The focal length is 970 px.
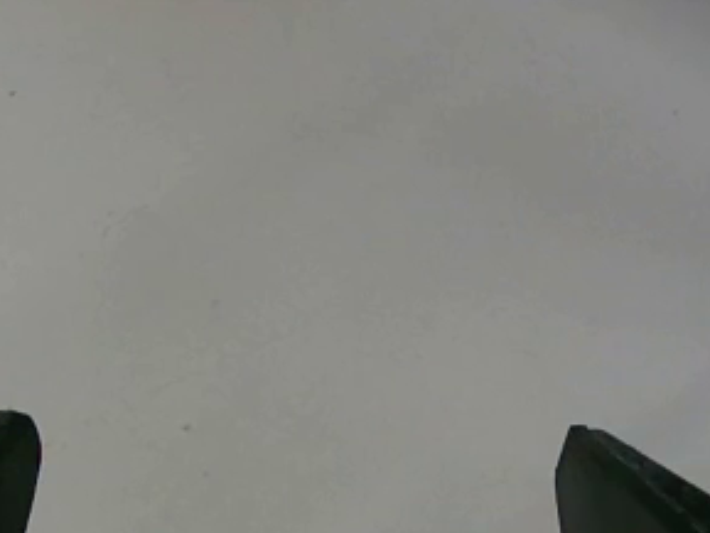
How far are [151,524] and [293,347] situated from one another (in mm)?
102

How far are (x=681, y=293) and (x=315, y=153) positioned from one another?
0.640ft

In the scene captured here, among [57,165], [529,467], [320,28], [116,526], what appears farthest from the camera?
[320,28]

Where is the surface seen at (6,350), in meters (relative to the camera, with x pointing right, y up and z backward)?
(-0.155, -0.037, -0.422)

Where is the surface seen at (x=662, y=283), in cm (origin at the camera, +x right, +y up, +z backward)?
(15.1, -0.9, -47.8)

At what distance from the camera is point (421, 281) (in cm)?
46.5

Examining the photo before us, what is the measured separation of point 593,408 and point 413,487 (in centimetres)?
9.3

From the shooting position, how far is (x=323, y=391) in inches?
16.83

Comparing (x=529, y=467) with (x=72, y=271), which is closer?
(x=529, y=467)

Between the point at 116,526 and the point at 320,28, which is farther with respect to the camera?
the point at 320,28

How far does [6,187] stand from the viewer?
470 mm

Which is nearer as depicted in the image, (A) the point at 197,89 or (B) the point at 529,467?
(B) the point at 529,467

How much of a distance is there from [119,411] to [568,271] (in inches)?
8.83

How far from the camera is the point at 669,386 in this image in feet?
1.466

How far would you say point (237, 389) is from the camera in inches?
16.69

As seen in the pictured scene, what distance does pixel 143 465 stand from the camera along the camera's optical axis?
0.400 m

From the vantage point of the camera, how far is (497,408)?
0.432 m

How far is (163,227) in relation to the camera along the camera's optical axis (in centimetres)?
46.6

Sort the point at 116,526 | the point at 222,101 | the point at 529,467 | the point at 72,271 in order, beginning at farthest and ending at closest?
the point at 222,101 > the point at 72,271 > the point at 529,467 > the point at 116,526

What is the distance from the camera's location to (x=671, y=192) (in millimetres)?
510

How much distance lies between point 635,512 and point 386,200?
383 millimetres

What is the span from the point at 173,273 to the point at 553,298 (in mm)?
182

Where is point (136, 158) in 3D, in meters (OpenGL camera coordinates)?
(-0.110, 0.054, -0.487)
